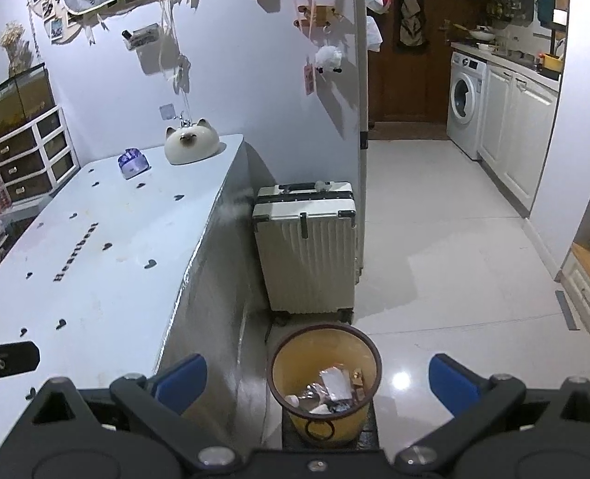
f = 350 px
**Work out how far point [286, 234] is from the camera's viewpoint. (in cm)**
115.7 centimeters

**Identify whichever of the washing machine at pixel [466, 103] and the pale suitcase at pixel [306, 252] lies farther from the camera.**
The washing machine

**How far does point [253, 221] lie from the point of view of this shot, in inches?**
44.7 inches

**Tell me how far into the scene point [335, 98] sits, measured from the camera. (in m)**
1.089 meters

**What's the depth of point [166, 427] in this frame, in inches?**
2.4 inches

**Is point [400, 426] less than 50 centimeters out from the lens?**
No

